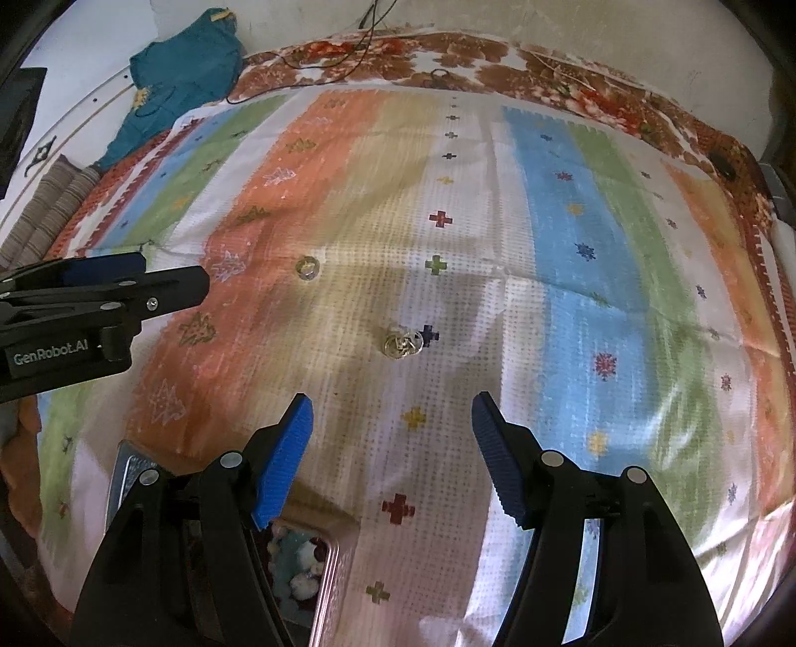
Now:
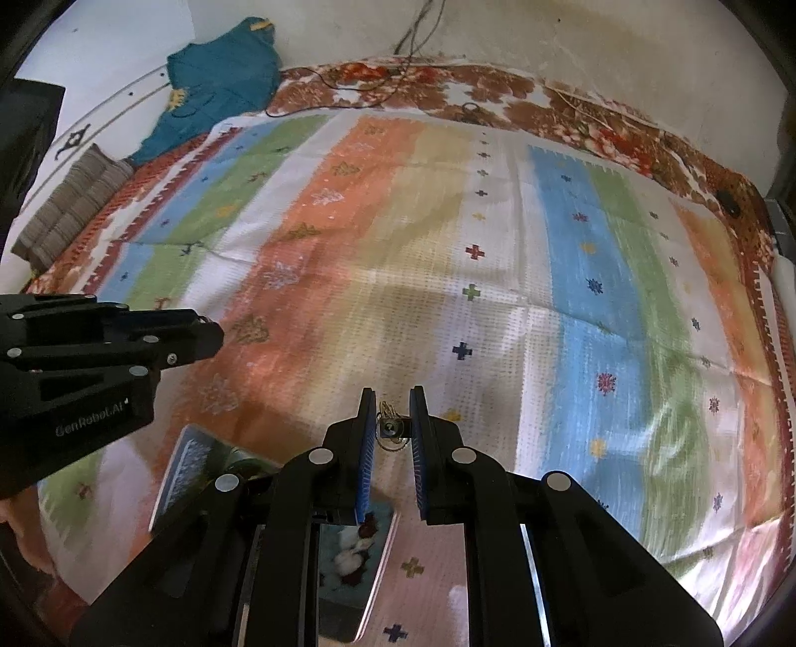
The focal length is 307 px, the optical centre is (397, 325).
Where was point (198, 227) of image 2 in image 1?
[153, 224]
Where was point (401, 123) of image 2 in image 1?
[363, 94]
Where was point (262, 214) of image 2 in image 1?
[213, 203]
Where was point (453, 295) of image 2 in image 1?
[415, 270]
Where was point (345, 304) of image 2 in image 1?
[292, 290]
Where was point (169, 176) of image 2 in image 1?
[132, 176]
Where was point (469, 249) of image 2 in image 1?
[433, 216]
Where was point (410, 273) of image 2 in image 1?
[365, 249]
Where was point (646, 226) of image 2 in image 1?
[639, 186]
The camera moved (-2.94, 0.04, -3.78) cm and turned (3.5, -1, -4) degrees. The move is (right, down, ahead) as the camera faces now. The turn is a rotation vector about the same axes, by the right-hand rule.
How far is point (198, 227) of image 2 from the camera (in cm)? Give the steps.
Same point in image 1: (153, 224)
Lens distortion: too large to triangulate
Estimated depth: about 32.9 cm
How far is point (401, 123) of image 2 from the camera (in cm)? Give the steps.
Same point in image 1: (363, 94)
Lens distortion: too large to triangulate
Estimated depth: about 46.0 cm
